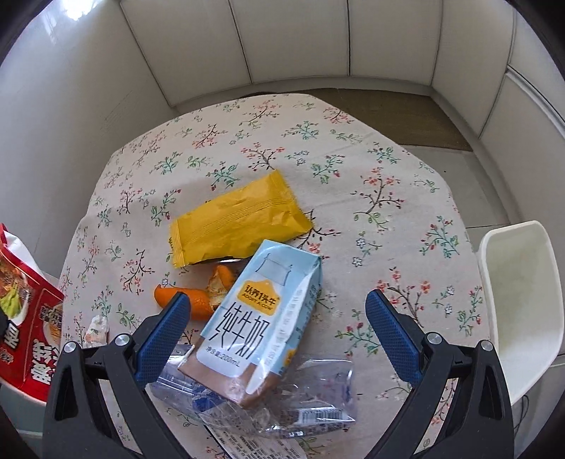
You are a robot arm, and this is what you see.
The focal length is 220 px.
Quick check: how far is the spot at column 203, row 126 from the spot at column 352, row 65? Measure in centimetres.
72.1 centimetres.
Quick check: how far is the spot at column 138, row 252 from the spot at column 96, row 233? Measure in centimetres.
11.2 centimetres.
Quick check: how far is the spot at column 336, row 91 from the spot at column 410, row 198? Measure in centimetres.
80.1 centimetres.
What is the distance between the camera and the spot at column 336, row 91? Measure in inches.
29.8 inches.
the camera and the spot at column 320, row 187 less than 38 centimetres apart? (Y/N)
Y.
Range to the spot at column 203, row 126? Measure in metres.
0.304 metres.
